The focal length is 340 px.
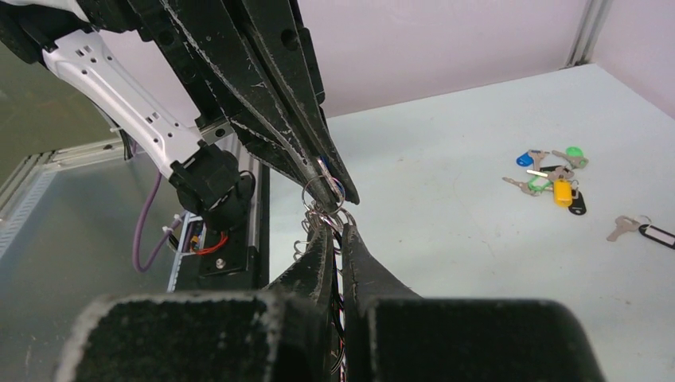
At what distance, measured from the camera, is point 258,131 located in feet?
0.575

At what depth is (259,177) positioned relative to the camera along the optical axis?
63.2 centimetres

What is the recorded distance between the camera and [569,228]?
1.532 ft

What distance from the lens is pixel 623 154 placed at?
0.537 metres

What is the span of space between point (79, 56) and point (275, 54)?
0.394m

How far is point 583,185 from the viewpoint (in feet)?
1.677

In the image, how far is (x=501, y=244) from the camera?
46.8cm

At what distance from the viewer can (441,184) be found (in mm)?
556

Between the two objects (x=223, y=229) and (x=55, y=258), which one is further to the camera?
(x=55, y=258)

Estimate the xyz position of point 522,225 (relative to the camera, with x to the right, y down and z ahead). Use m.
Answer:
(0.258, 0.047, 0.482)

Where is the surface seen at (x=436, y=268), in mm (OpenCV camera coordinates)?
(129, 102, 459)

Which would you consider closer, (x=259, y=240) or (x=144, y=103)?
(x=144, y=103)

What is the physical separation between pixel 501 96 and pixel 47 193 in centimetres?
95.7

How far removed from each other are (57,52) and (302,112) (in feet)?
1.338

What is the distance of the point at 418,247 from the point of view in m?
0.486

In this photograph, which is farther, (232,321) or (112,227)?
(112,227)

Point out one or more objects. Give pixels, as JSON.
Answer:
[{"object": "rings", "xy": [313, 216]}]

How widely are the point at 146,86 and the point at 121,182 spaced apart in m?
0.205
